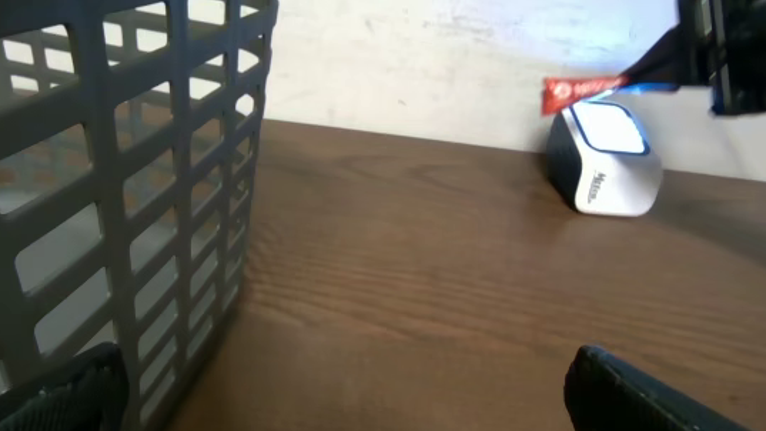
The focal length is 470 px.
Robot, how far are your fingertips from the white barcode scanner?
0.448 m
